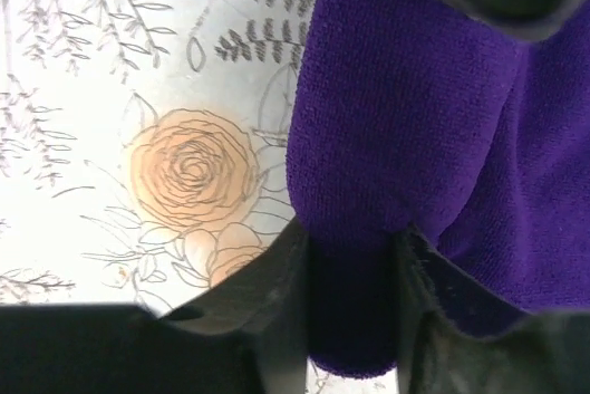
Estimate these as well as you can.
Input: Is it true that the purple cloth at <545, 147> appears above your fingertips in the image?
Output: Yes.
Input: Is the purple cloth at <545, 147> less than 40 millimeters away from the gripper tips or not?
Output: No.
